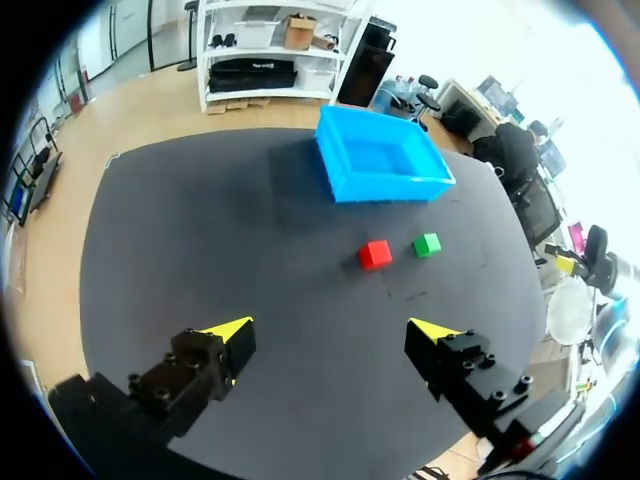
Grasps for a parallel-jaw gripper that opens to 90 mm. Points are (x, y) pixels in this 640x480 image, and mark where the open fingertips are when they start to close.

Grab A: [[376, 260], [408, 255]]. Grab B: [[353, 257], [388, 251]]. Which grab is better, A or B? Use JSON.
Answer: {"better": "B", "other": "finger_hits_object"}

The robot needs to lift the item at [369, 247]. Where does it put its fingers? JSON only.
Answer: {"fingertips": [[360, 236], [382, 279]]}

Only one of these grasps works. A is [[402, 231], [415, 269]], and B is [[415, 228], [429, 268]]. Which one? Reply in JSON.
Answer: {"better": "B", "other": "misses"}

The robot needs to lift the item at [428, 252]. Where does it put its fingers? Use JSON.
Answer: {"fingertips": [[419, 234], [428, 262]]}

